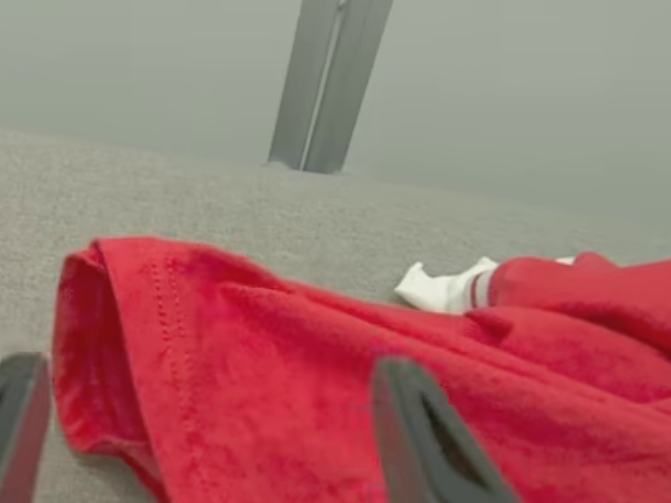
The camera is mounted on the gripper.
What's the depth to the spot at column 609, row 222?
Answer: 50.8 centimetres
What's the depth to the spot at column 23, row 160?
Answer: 39.1 centimetres
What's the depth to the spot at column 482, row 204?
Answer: 48.5 centimetres
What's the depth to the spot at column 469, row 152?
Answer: 81.2 centimetres
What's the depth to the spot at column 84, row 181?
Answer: 38.4 centimetres
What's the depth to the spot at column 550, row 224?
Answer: 47.6 centimetres
